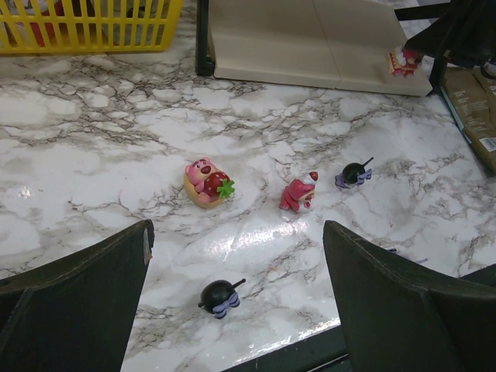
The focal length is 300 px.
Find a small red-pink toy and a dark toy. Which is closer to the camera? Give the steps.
Small red-pink toy: pixel (298, 194), depth ≈ 39.5 cm
Dark toy: pixel (353, 174), depth ≈ 43.8 cm
Compare the depths: 39.5 < 43.8
Closer to the camera: small red-pink toy
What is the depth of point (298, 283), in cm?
39.6
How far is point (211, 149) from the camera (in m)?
0.430
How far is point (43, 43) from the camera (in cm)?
38.2
